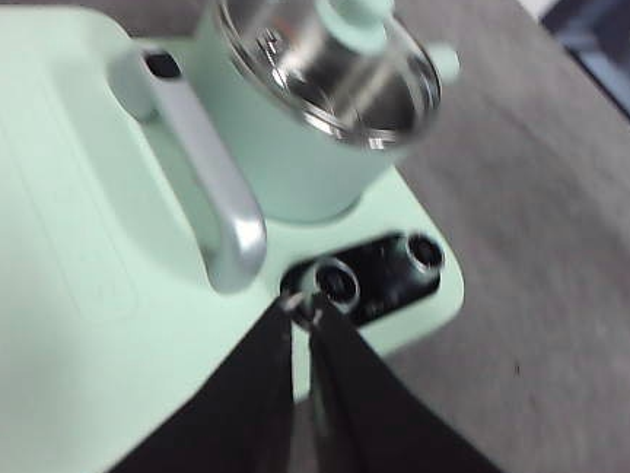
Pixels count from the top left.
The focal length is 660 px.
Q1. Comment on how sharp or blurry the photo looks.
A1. The photo is fairly soft and blurry, with little fine detail visible.

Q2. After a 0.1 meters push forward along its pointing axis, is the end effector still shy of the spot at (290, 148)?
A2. yes

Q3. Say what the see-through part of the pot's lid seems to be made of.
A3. Clear glass

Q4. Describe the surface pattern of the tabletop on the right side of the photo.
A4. It is a mottled grey-brown with uneven darker and lighter patches.

